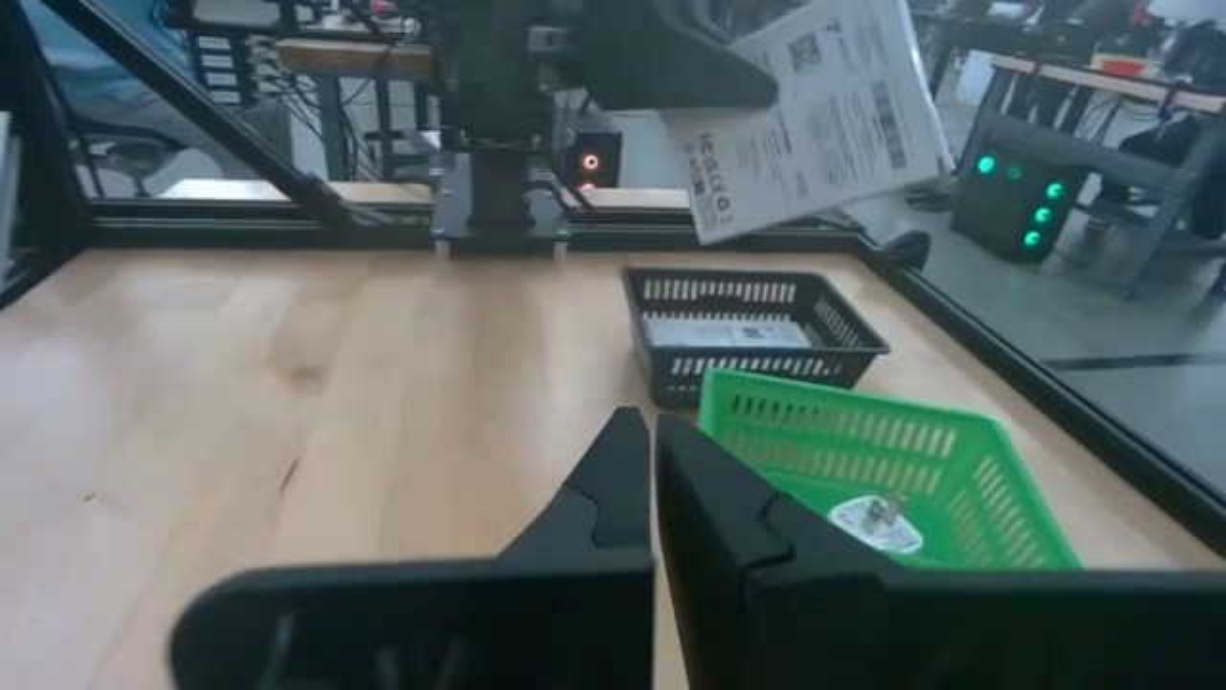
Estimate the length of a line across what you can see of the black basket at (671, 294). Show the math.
Actual size ≈ 15.5 cm
Edge pixels: (635, 338), (880, 338)
Size in the image = 880 - 635 = 245 px
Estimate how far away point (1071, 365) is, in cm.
219.8
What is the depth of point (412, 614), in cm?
3.4
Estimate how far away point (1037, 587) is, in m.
0.04
